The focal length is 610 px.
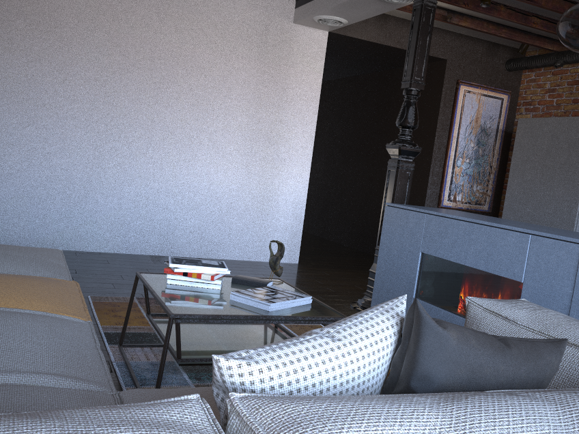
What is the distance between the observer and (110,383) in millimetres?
1625

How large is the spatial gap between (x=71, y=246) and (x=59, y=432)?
16.8 feet

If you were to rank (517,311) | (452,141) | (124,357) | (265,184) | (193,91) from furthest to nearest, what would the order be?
(452,141) > (265,184) > (193,91) > (124,357) > (517,311)

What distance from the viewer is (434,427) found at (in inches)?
33.8

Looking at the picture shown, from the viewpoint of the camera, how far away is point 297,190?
6325 mm

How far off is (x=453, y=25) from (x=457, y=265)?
3.92 m

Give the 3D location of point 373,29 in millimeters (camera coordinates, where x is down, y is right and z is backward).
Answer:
(-1971, 888, -6444)

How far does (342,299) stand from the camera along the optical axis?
191 inches

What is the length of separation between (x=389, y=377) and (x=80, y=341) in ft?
3.64

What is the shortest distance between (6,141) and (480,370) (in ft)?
16.4

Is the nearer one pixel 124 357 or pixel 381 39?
pixel 124 357

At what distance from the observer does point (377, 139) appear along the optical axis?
8063mm

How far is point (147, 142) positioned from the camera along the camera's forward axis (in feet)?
18.6

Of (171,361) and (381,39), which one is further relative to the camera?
(381,39)

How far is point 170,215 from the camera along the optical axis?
5.83 metres

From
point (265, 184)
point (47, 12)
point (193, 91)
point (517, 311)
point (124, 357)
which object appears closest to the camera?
point (517, 311)

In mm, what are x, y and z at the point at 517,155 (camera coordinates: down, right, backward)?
(-639, 2366, -6285)

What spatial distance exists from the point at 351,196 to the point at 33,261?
600cm

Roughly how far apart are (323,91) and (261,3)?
3833 millimetres

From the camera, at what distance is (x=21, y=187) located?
5.29 metres

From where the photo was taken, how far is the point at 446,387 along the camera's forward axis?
3.68 ft

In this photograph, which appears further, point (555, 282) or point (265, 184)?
point (265, 184)

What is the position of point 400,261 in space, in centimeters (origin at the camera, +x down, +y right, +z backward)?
(30, 74, -405)
